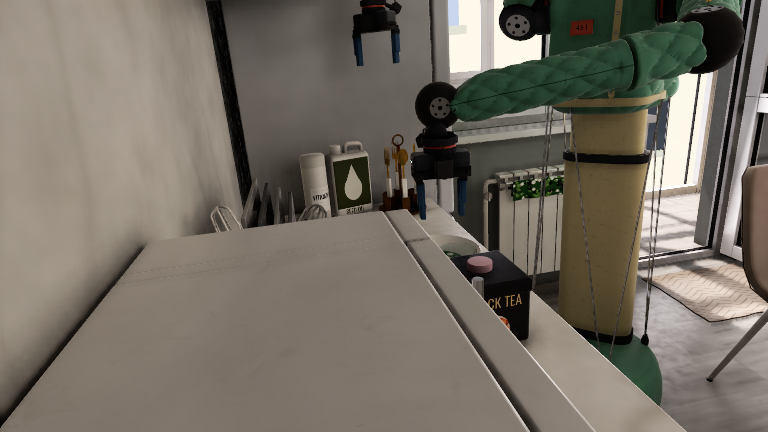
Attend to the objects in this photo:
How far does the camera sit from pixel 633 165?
1.598 m

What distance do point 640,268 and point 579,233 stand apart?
143.1 cm

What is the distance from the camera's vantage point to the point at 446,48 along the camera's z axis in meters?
1.447

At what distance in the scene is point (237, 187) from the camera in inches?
54.19

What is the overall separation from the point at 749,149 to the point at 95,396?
327.2cm

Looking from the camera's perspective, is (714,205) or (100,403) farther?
(714,205)

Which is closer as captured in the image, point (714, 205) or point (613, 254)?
point (613, 254)

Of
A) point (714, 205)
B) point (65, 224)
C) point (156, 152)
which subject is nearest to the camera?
point (65, 224)

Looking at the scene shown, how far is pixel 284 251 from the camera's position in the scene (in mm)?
478

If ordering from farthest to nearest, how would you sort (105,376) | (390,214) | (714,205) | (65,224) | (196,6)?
(714,205) > (196,6) > (390,214) > (65,224) > (105,376)

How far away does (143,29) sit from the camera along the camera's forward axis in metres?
0.656

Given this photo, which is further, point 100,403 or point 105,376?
point 105,376

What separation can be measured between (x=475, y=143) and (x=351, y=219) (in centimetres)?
188.1

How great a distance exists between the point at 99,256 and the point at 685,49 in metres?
0.922

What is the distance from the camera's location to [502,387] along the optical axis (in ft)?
0.876

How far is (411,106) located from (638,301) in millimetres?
1853

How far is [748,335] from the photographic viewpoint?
176.2cm

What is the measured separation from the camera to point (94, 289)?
0.409m

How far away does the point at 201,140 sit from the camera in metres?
0.951

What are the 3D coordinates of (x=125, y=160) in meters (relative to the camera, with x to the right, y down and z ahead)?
(-0.290, -0.062, 0.522)

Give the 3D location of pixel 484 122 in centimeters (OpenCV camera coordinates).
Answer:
(52.2, -48.6, 241.7)

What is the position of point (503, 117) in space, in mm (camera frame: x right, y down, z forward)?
(618, -509, 2406)

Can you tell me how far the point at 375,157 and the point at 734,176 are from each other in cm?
242.0
